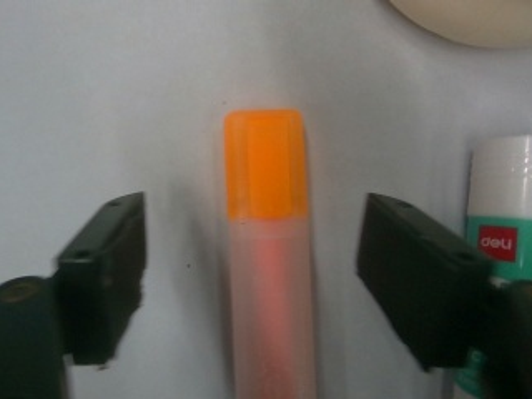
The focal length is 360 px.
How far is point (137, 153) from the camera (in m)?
0.129
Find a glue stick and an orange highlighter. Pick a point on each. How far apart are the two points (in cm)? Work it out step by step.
Glue stick: at (517, 225), depth ≈ 10.7 cm
Orange highlighter: at (268, 250), depth ≈ 11.2 cm
Gap in the image plane ≈ 7.4 cm
Depth gap = 11.2 − 10.7 = 0.5 cm
Distance = √(gap in the image plane² + depth gap²) = √(7.4² + 0.5²) = 7.4 cm
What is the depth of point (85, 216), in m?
0.128
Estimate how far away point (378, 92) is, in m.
0.131
